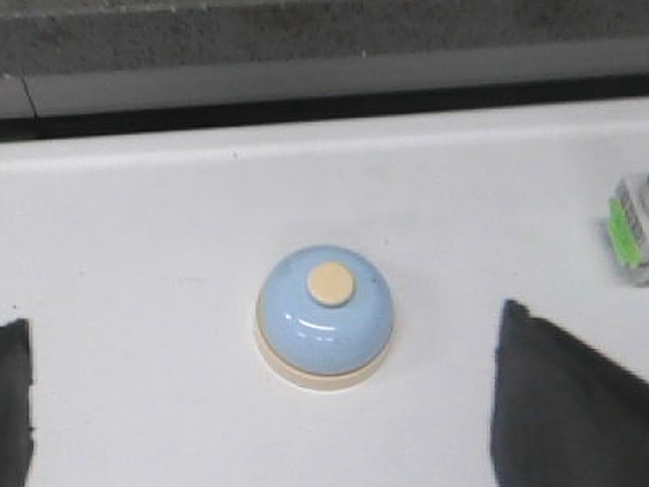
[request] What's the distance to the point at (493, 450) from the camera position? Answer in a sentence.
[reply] Its depth is about 116 millimetres.
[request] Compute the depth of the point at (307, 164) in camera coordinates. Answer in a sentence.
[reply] The point at (307, 164) sits about 417 millimetres away.
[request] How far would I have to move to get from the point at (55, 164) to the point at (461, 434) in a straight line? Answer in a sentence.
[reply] They're about 241 millimetres apart.
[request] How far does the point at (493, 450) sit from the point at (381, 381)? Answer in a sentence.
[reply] That's roughly 248 millimetres.
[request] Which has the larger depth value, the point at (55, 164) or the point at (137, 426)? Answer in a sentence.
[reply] The more distant is the point at (55, 164).
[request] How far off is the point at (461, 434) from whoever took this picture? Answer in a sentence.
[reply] It's about 352 millimetres away.
